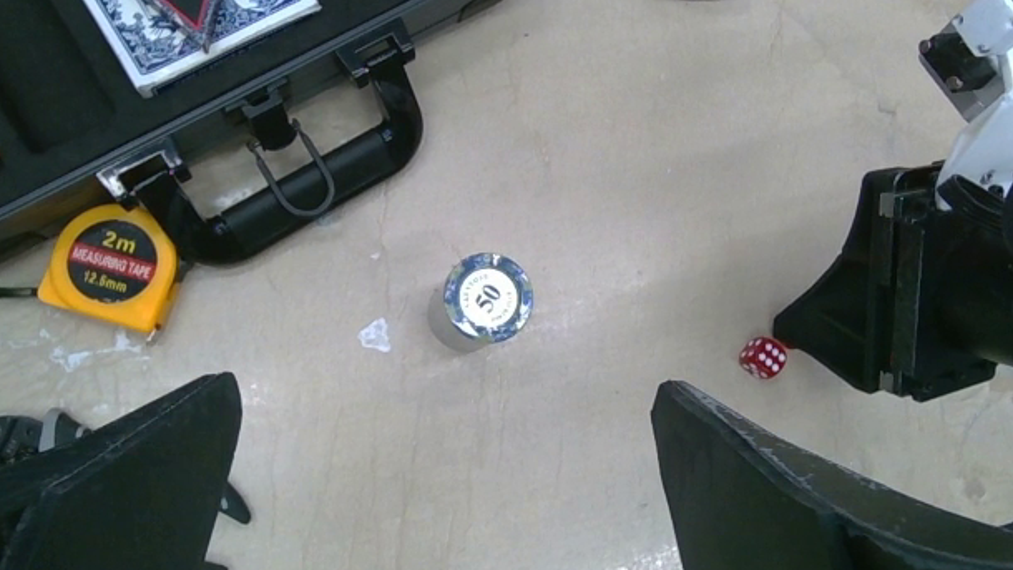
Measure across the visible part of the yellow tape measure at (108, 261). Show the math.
Real size ≈ 5.7 cm
Endpoints: (57, 247), (179, 281)
Apparent size = √((179 − 57)² + (281 − 247)²) = 127 px
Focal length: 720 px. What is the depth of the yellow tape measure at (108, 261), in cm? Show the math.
Depth = focal length × real size ÷ apparent size = 720 × 5.7 ÷ 127 = 32.3 cm
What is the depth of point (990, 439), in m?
0.420
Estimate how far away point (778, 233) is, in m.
0.419
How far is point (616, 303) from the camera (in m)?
0.395
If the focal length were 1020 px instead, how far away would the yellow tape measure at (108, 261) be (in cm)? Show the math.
Depth = focal length × real size ÷ apparent size = 1020 × 5.7 ÷ 127 = 45.8 cm
